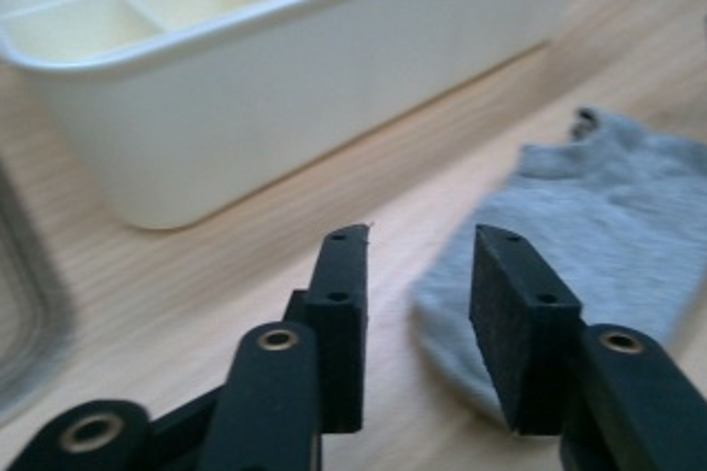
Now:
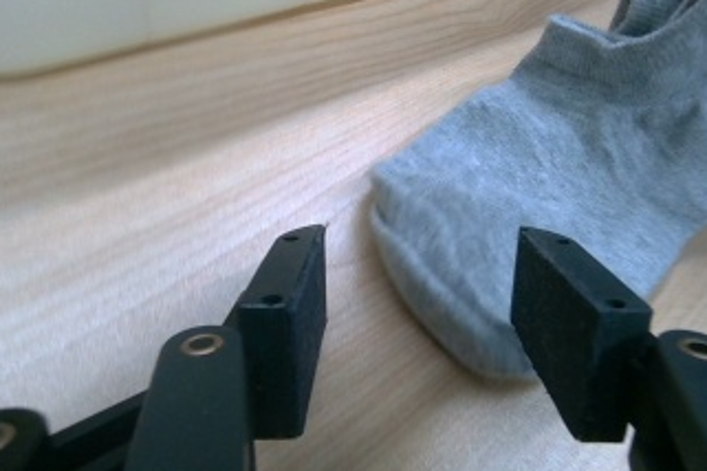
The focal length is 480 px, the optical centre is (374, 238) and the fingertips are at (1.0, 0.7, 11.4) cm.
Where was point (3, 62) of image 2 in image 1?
[182, 218]
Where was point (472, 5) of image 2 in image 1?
[490, 99]
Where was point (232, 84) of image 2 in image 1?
[324, 200]
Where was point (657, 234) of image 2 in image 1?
[669, 270]
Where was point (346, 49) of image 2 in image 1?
[401, 157]
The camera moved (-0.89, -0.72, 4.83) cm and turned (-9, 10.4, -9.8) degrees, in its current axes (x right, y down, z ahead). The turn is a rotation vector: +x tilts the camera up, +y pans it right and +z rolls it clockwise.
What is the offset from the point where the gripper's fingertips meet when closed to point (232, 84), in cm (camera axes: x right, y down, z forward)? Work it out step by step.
Match in image 1: (324, 200)
Lens distortion: small
With the camera's turn undone = (324, 200) rotated by (9, -10.4, 9.8) degrees = (245, 104)
Parallax in y = 104 - 84 = 20 px
Pixels from centre = 104 - 238 = -134 px
Depth = (focal length * move down - pixels from centre * move ahead) / parallax = (480 * (-0.72) - (-134) * 4.83) / 20 = (-345.6 - (-647.22)) / 20 = 301.62 / 20 = 15.1 cm
Right of the camera = (x - centre x) * depth / focal length = (232 - 374) * 15.1 / 480 = -4.5 cm
Down from the camera = (y - centre y) * depth / focal length = (84 - 238) * 15.1 / 480 = -4.8 cm
From the fingertips = (right, down, depth) - fingertips = (-4.5, -4.8, 15.1) - (1.0, 0.7, 11.4) = (-5.5, -5.5, 3.7) cm
Between the fingers? no
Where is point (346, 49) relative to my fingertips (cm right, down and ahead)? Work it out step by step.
Match in image 1: (401, 157)
Lens distortion: small
With the camera's turn undone = (401, 157) rotated by (9, -10.4, 9.8) degrees = (334, 75)
Parallax in y = 75 - 49 = 26 px
Pixels from centre = 75 - 238 = -163 px
Depth = (focal length * move down - pixels from centre * move ahead) / parallax = (480 * (-0.72) - (-163) * 4.83) / 26 = (-345.6 - (-787.29)) / 26 = 441.69 / 26 = 17.0 cm
Right of the camera = (x - centre x) * depth / focal length = (346 - 374) * 17.0 / 480 = -1.0 cm
Down from the camera = (y - centre y) * depth / focal length = (49 - 238) * 17.0 / 480 = -6.7 cm
From the fingertips = (right, down, depth) - fingertips = (-1.0, -6.7, 17.0) - (1.0, 0.7, 11.4) = (-2.0, -7.4, 5.6) cm
Between the fingers? no
